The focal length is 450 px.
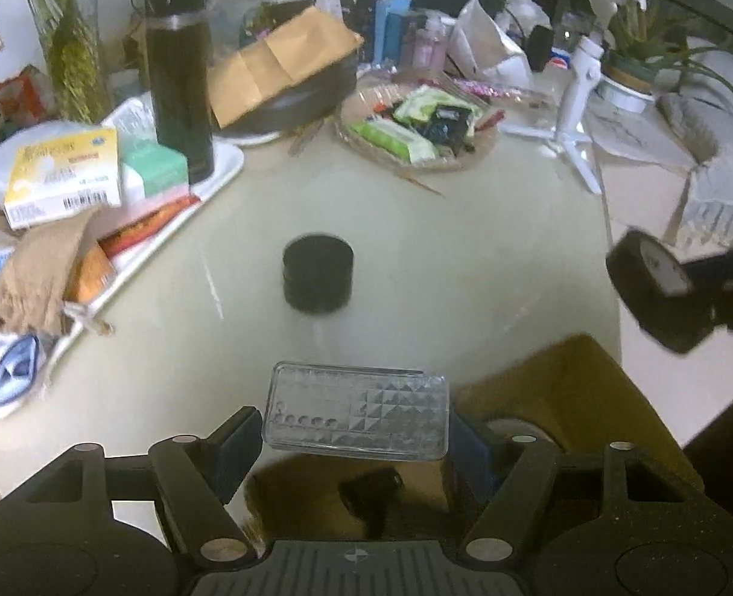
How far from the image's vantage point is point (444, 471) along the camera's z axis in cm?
26.0

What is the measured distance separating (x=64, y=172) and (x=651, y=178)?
1443mm

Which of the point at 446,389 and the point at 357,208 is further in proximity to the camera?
the point at 357,208

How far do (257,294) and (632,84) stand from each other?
1.65 metres

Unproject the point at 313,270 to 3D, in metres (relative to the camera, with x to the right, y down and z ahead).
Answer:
(-0.040, -0.021, 0.341)

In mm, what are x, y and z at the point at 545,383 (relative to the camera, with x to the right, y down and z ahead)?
(127, 59, 297)

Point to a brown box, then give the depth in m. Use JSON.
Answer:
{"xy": [571, 389], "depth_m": 0.290}

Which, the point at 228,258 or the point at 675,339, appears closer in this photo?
the point at 675,339

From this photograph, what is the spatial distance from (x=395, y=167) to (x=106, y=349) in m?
0.38

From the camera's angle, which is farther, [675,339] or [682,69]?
[682,69]

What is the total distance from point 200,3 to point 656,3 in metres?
1.84

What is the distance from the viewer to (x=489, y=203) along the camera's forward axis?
505mm

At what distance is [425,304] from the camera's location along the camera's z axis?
38.4 cm

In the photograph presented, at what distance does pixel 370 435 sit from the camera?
0.482 feet

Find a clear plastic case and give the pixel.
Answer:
[356, 420]

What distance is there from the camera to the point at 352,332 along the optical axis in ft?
1.17

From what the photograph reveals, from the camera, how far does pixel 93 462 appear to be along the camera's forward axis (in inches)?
3.11

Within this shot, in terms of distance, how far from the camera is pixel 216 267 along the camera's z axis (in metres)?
0.39

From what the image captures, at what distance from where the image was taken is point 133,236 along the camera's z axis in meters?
0.39
